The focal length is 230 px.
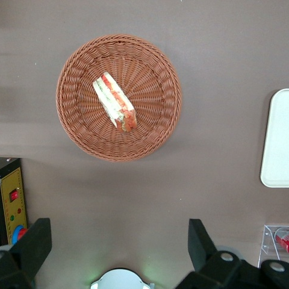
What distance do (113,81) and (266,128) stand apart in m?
0.415

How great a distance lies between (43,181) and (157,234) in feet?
1.200

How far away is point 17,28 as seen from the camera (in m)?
0.559

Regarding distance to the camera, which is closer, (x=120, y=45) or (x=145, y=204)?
(x=120, y=45)

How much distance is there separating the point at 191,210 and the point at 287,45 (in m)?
0.488

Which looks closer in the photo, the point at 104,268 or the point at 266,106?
the point at 266,106

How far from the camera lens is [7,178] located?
56.4cm

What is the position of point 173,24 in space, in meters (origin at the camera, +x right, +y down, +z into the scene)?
(0.069, -0.286, 0.560)

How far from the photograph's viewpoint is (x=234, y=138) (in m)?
0.626

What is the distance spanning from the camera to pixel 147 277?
0.728 meters

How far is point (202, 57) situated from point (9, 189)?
579 mm

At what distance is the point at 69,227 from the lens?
68.5 cm

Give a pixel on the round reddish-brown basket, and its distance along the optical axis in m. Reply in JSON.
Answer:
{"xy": [77, 119], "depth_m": 0.585}

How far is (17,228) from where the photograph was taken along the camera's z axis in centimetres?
60.8

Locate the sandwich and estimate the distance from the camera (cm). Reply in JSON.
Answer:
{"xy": [116, 110], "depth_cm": 48.0}

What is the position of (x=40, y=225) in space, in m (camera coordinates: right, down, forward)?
(-0.061, 0.047, 0.134)

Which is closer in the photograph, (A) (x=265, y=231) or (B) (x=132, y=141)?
(B) (x=132, y=141)

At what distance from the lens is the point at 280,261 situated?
0.099m

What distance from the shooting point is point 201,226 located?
134mm
